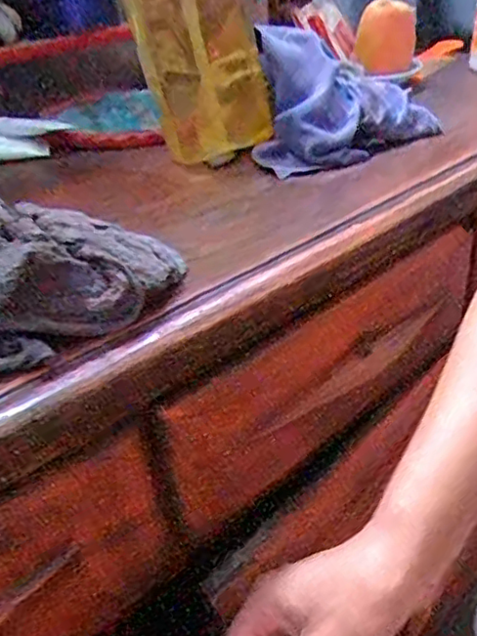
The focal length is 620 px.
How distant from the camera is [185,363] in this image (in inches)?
12.96

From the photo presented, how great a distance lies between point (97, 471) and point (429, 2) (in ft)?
3.822

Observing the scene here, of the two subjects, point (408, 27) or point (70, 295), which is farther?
point (408, 27)

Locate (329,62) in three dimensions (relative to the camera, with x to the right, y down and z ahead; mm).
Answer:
(75, -201, 517)

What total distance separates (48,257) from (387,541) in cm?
22.2

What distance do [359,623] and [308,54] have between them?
0.426m

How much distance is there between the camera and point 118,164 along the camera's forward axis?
1.846ft

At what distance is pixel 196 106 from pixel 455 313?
0.913ft

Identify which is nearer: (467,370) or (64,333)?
(64,333)

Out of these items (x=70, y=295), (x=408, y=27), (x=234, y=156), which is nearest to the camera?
(x=70, y=295)

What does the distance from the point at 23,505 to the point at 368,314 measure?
260mm

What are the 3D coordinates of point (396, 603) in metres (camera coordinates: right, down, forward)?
(0.083, 0.151, 0.305)

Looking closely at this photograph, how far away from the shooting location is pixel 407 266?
45.8 cm

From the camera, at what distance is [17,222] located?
1.107ft

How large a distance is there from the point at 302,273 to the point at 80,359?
0.143m

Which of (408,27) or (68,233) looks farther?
(408,27)

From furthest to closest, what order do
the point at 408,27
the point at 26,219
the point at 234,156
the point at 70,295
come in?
the point at 408,27 > the point at 234,156 > the point at 26,219 > the point at 70,295

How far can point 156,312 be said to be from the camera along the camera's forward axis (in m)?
0.332

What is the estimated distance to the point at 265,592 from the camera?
340 millimetres

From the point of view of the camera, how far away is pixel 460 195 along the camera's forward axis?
47.5 centimetres

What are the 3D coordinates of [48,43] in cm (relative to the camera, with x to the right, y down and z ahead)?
(-20.0, -28.9, 72.0)

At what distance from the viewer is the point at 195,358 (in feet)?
1.092

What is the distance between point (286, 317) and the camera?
1.251 feet
